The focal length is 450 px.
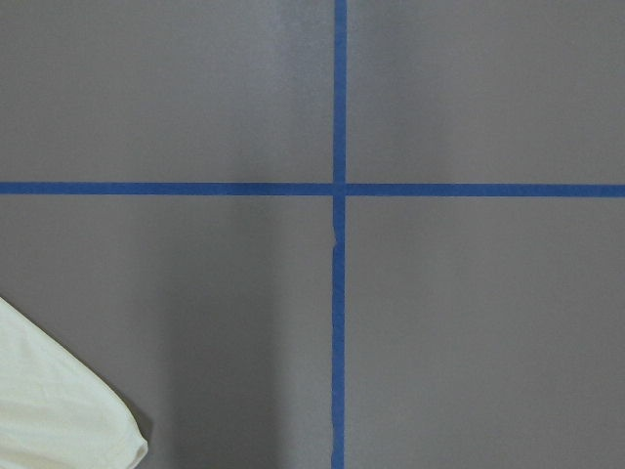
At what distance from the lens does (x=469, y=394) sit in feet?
1.17

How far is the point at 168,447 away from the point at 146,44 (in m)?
0.32

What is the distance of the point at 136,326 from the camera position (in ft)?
1.18

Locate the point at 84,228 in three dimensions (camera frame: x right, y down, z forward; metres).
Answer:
(-0.183, -0.004, 0.361)

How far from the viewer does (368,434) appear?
35.5 centimetres

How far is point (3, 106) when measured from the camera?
36.5 cm

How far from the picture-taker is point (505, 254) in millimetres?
359

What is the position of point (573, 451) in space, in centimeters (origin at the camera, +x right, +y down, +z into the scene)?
(20.6, 17.3, 35.4)

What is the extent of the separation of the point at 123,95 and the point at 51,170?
84mm

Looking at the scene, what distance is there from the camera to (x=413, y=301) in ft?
1.18

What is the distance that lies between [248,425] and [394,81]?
0.977ft

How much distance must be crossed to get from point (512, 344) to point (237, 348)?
8.57 inches

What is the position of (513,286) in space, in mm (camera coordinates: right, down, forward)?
(159, 43, 358)

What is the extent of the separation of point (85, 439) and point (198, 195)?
0.690 ft

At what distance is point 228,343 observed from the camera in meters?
0.36

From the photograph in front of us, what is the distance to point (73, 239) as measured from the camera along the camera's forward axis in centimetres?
36.1

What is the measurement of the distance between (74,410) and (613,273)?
440 mm

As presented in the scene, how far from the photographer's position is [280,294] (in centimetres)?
35.9
